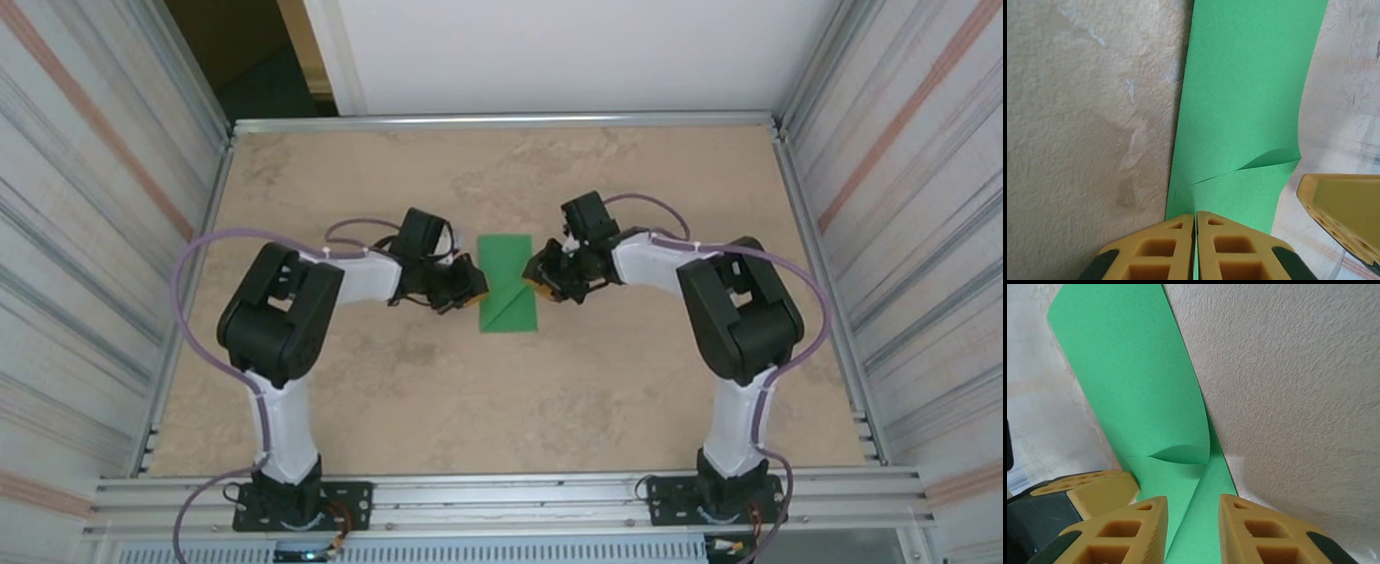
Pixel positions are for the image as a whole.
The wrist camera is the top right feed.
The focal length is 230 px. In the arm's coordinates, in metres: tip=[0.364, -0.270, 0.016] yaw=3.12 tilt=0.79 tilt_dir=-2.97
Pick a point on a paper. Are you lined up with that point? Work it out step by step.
Paper: pixel (1246, 106)
Spot straight below the gripper: (1192, 221)
Gap right in the image: about 0.030 m
Gap up in the image: about 0.044 m
Image right, in the arm's axes = (cos(yaw), sin(yaw)) = (cos(3.12), sin(3.12)) = (-1.000, 0.022)
Image up, in the arm's axes = (-sin(yaw), cos(yaw)) = (-0.022, -1.000)
Move = gap right * image right + gap up * image up = 0.030 * (-1.000, 0.022) + 0.044 * (-0.022, -1.000) = (-0.031, -0.043) m
New position = tip + move = (0.364, -0.270) + (-0.031, -0.043) = (0.333, -0.313) m
Length of the move = sqrt((-0.031)^2 + (-0.043)^2) = 0.053 m
Lined up (within 0.02 m)? 0.053 >= 0.02, so no
